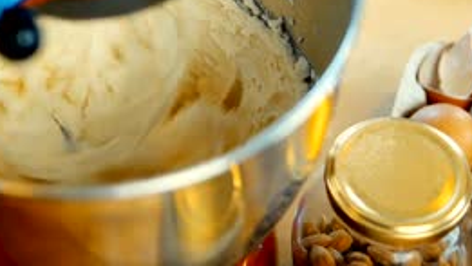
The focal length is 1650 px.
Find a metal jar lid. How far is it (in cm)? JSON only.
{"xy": [398, 181], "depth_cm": 76.5}
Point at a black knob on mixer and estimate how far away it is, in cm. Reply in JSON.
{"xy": [17, 33], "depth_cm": 66.4}
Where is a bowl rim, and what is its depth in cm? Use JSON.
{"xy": [205, 165], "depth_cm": 65.7}
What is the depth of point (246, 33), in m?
0.906
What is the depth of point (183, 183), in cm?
65.7
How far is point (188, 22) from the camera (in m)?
0.900
